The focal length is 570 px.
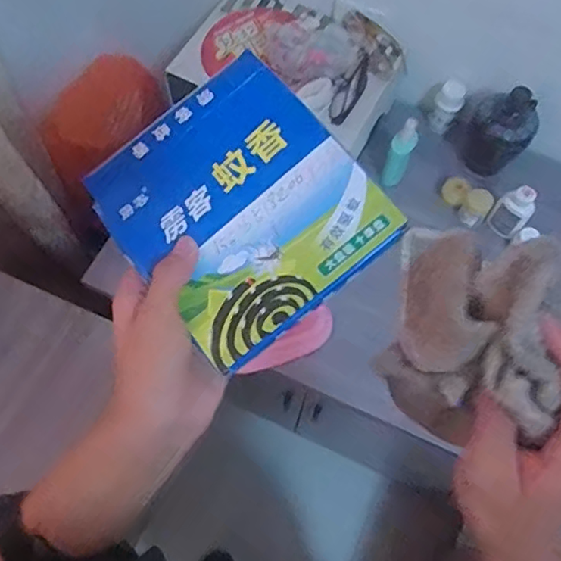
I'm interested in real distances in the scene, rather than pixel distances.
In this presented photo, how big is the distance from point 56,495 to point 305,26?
74.0 cm

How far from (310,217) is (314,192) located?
1.6cm

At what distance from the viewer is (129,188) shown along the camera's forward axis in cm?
36.7

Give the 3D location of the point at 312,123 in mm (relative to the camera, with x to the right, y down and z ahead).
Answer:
(19, -96, 349)

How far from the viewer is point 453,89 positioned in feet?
3.297

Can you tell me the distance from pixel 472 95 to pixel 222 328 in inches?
33.21

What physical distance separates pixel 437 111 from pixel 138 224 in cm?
80.3

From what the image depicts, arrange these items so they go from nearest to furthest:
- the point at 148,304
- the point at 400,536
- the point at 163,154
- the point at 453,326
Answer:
the point at 453,326 < the point at 148,304 < the point at 163,154 < the point at 400,536

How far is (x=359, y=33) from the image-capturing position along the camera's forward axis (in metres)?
0.971

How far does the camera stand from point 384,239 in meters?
0.323

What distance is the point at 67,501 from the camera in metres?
0.331

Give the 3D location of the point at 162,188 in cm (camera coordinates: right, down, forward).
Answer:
(-7.5, -5.9, 36.2)

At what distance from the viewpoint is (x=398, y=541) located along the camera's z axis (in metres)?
1.534

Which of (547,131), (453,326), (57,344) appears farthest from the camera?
(547,131)

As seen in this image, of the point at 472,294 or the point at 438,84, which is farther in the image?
the point at 438,84

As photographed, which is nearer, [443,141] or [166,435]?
[166,435]

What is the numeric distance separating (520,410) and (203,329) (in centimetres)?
17.7

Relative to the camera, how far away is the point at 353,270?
327 mm

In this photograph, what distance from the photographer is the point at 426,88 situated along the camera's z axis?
102.3 centimetres

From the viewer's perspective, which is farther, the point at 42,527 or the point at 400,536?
the point at 400,536

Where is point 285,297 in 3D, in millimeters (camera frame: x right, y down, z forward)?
(3, 10, 327)

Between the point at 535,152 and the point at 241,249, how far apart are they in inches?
32.63

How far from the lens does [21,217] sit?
3.313 feet
